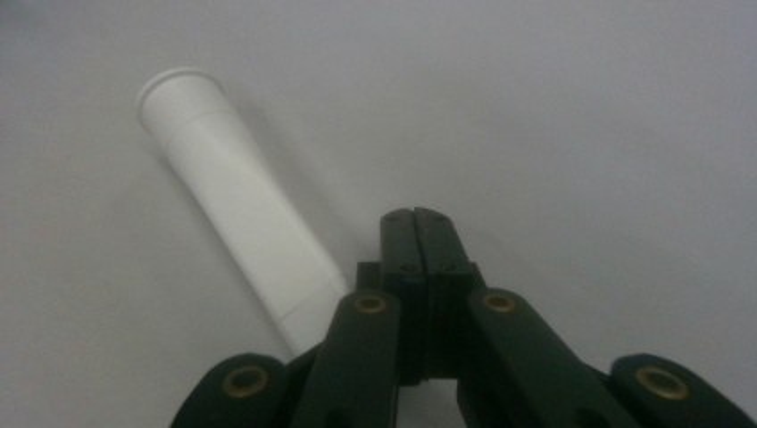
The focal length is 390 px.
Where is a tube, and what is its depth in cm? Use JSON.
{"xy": [241, 222], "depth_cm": 10.6}
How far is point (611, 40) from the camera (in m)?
0.147
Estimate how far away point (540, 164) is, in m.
0.128
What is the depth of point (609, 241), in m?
0.118
